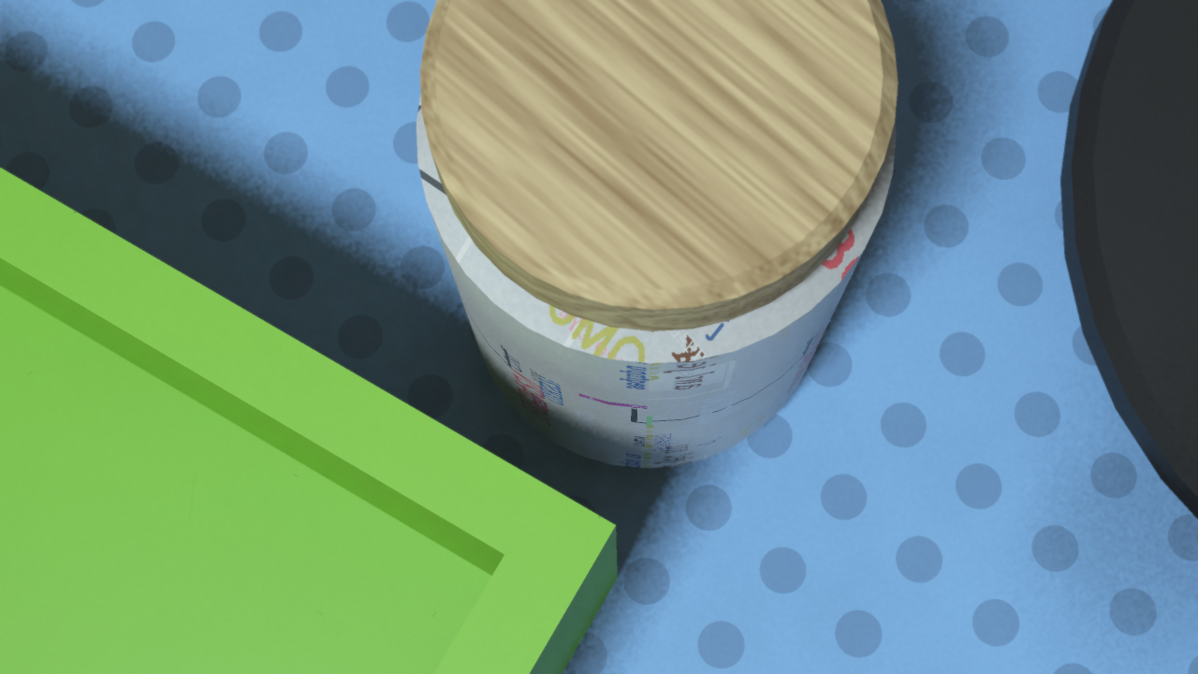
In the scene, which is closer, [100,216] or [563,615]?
[563,615]

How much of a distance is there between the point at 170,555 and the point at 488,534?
9.3cm

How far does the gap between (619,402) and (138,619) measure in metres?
0.10

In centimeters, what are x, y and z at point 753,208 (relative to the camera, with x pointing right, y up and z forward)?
(1.7, 1.4, 20.6)

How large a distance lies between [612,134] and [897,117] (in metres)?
0.13

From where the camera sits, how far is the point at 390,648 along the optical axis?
0.995ft

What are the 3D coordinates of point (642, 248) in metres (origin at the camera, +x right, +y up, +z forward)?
(0.005, 0.010, 0.205)

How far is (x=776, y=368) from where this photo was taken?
25.2cm

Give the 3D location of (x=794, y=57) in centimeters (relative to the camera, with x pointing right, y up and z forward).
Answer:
(2.2, 3.2, 21.0)

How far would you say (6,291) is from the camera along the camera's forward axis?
12.50 inches

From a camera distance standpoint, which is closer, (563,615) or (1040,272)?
(563,615)

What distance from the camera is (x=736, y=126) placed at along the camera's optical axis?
0.684 ft

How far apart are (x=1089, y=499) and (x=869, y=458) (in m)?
0.04

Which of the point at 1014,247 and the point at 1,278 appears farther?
the point at 1014,247

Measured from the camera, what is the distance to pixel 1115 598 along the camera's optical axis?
1.006ft

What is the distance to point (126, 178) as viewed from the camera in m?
0.33

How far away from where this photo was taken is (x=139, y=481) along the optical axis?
0.31 metres

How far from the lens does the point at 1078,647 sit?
30.5cm

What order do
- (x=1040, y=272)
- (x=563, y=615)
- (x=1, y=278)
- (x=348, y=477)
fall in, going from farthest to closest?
(x=1040, y=272), (x=1, y=278), (x=348, y=477), (x=563, y=615)

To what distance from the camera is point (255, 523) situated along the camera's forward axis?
1.011 ft

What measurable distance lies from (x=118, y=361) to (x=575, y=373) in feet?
0.36

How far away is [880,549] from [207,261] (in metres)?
0.13

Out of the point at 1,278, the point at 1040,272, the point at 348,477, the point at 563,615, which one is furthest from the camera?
the point at 1040,272
